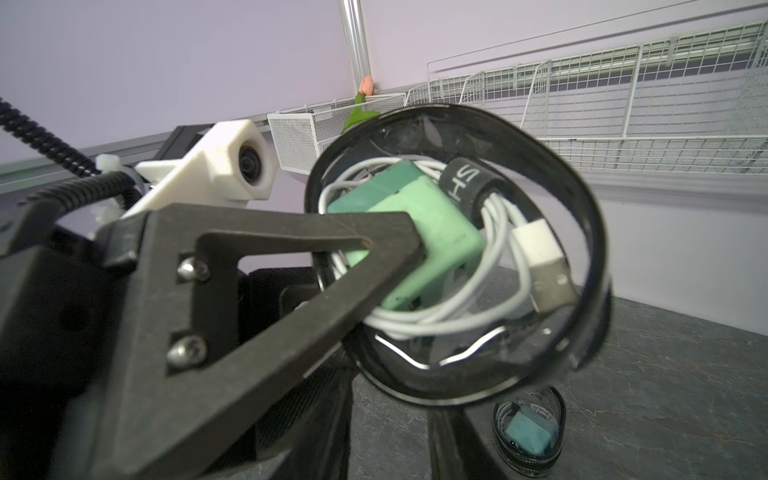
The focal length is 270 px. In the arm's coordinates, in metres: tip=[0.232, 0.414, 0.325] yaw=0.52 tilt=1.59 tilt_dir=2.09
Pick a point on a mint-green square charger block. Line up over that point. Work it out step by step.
Mint-green square charger block: pixel (437, 225)
Spot straight below the gripper: (387, 386)
Gap right in the picture ≈ 0.025 m
Gap up in the picture ≈ 0.013 m
Picture right, in the arm's axes = (cos(yaw), sin(yaw)) = (cos(0.52), sin(0.52)) = (0.868, 0.497)
Picture up, in the arm's axes = (-sin(yaw), cos(yaw)) = (-0.497, 0.868)
Move = gap right × picture right + gap up × picture up = 0.025 × (0.868, 0.497) + 0.013 × (-0.497, 0.868) = (0.015, 0.024) m
Target = tip + move = (0.232, 0.414) + (0.015, 0.024) = (0.247, 0.438) m
Length of the move = √(0.015² + 0.024²) = 0.028 m
Lined up to begin with (within 0.02 m)? 0.028 ≥ 0.02, so no
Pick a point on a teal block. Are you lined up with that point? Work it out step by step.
Teal block: pixel (527, 430)
Spot straight below the gripper: (387, 386)
Gap right in the picture ≈ 0.119 m
Gap up in the picture ≈ 0.135 m (as if seen from straight overhead; perspective puts the point's pixel below the landing spot)
Picture right, in the arm's axes = (cos(yaw), sin(yaw)) = (cos(0.52), sin(0.52)) = (0.868, 0.497)
Picture up, in the arm's axes = (-sin(yaw), cos(yaw)) = (-0.497, 0.868)
Move = gap right × picture right + gap up × picture up = 0.119 × (0.868, 0.497) + 0.135 × (-0.497, 0.868) = (0.036, 0.176) m
Target = tip + move = (0.232, 0.414) + (0.036, 0.176) = (0.268, 0.590) m
Length of the move = √(0.036² + 0.176²) = 0.180 m
Lined up (within 0.02 m)? 0.180 ≥ 0.02, so no
